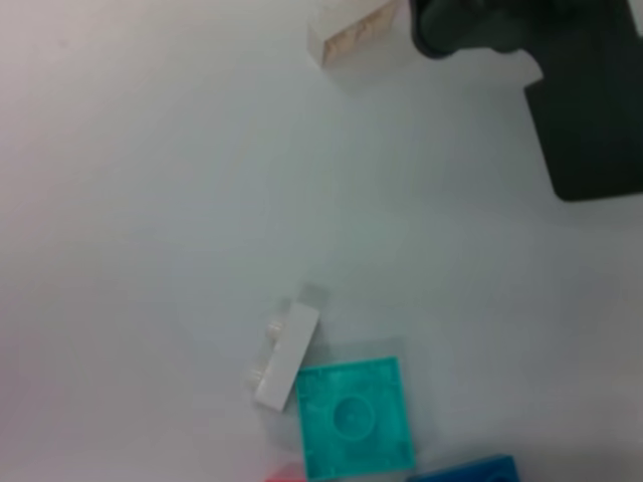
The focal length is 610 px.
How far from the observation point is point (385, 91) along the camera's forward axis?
0.22 meters

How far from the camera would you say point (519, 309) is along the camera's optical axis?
20.0 cm

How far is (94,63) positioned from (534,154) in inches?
6.20

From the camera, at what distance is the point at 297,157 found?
0.688ft

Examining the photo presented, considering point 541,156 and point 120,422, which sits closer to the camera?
point 120,422

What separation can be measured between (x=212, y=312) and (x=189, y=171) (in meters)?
0.05

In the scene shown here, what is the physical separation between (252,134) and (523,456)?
0.14m

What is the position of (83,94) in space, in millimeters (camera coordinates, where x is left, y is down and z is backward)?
(84, -52, -211)

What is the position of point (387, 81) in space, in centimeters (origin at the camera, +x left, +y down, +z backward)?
(-2.2, -5.9, -22.0)

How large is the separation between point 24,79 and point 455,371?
175mm

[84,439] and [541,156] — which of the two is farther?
[541,156]

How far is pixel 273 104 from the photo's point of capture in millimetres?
215

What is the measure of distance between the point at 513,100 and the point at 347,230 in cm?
7.9

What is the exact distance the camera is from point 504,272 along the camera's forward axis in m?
0.20

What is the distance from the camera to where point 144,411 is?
7.24 inches

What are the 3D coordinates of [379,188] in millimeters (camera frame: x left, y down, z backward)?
(-18, -20, -209)

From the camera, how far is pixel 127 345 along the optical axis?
7.43 inches

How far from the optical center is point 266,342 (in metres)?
0.19

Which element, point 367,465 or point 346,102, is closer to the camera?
point 367,465

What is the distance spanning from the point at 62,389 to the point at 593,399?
6.44 inches

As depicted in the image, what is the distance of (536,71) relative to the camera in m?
0.23
